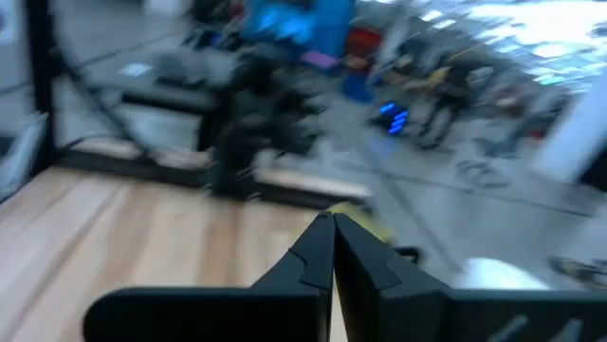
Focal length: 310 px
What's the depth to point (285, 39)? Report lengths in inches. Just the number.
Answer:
46.8
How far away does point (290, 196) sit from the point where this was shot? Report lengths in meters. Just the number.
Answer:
0.779
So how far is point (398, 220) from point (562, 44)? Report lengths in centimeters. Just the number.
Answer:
486.9
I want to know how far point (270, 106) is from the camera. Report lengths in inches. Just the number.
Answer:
20.0
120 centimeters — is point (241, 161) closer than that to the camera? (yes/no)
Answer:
Yes
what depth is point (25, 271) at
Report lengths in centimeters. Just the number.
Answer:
41.6
